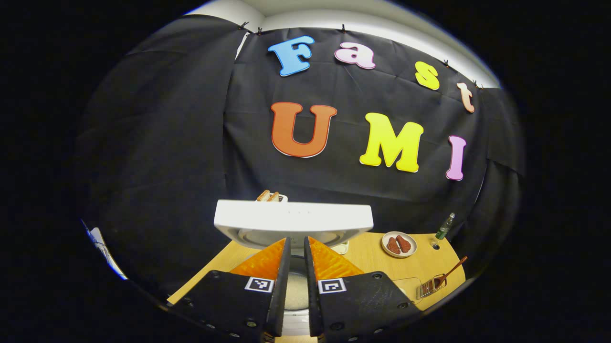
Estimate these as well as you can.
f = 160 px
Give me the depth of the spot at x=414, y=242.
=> Looks like 509 millimetres.
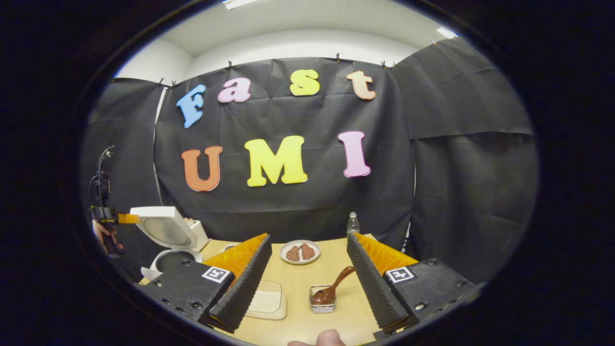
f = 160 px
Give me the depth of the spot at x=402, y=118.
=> Looks like 948 millimetres.
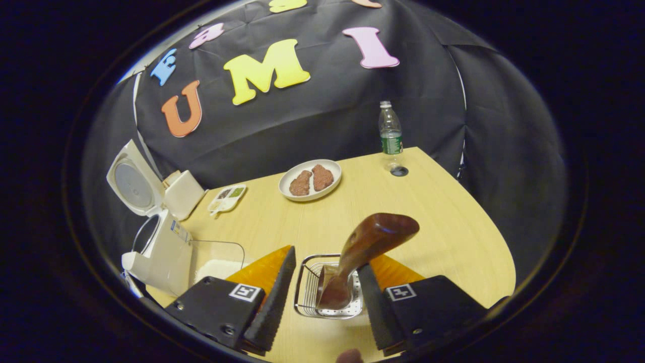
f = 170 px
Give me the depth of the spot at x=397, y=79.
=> Looks like 489 millimetres.
